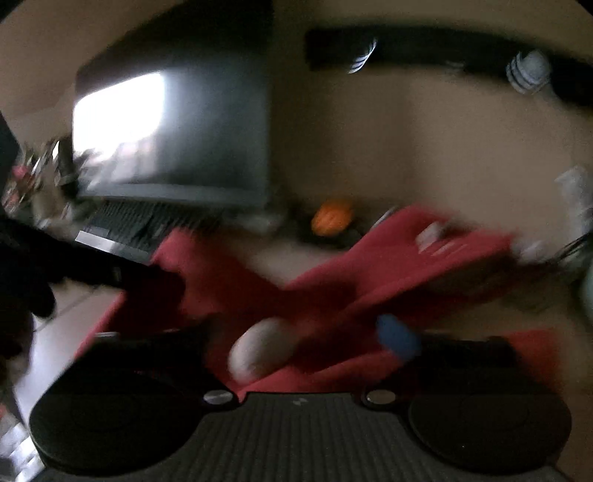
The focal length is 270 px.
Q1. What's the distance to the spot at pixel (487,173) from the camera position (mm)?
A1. 353 millimetres

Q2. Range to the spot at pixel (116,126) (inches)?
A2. 21 inches

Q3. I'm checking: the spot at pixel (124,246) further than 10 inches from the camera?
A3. Yes

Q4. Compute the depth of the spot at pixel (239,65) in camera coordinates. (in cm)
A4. 35 centimetres

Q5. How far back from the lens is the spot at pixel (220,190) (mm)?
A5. 461 millimetres

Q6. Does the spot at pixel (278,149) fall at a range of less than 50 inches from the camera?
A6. Yes

